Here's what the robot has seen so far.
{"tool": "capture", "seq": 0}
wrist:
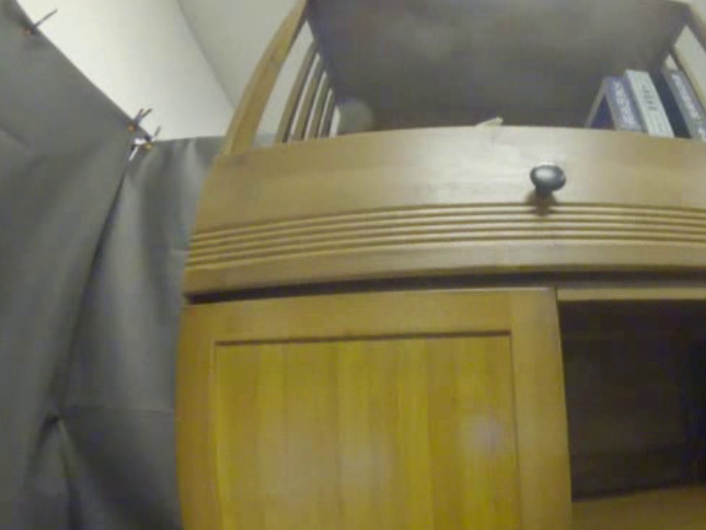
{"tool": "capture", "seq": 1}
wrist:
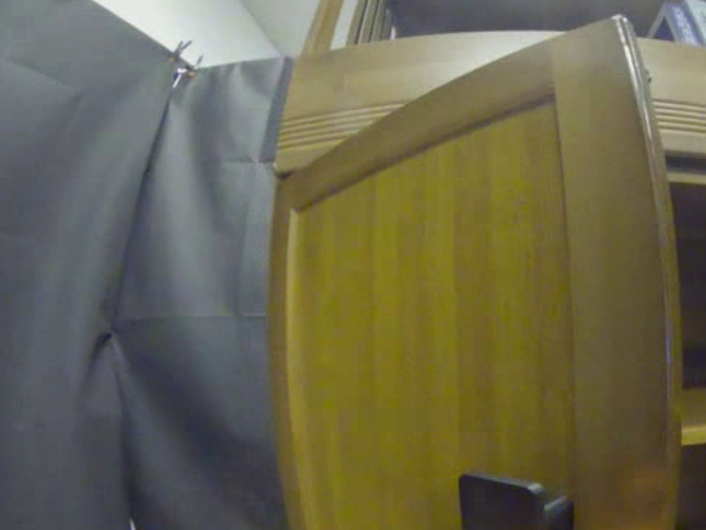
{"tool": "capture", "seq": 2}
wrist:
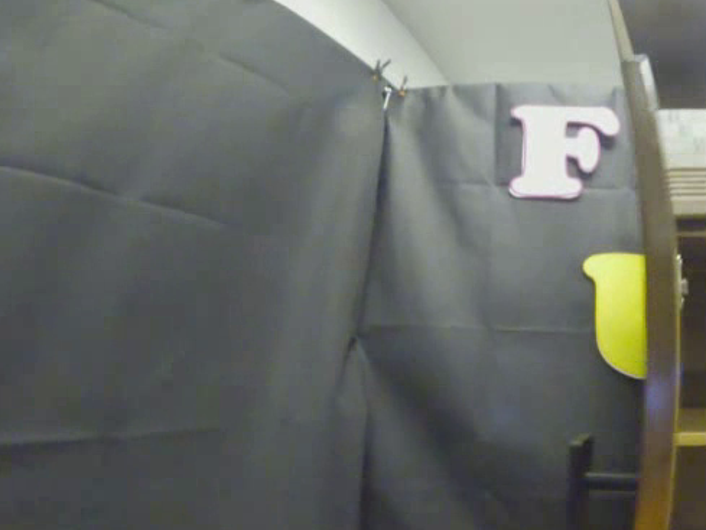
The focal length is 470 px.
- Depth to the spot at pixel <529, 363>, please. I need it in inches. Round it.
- It's roughly 19 in from the lens.
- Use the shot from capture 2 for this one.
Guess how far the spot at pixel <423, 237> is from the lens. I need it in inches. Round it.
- That's 23 in.
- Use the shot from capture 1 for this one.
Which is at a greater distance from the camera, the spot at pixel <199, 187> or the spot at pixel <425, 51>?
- The farther one is the spot at pixel <199, 187>.
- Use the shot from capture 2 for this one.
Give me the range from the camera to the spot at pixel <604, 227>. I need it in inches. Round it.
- Estimated at 19 in.
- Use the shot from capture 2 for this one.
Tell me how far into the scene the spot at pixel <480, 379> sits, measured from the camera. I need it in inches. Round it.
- It's roughly 20 in from the lens.
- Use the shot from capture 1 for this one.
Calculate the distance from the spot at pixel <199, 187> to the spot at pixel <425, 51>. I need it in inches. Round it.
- My estimate is 17 in.
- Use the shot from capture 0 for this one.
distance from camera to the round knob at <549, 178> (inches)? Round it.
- Roughly 13 in.
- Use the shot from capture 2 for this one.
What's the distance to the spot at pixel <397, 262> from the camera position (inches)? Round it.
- Somewhere near 24 in.
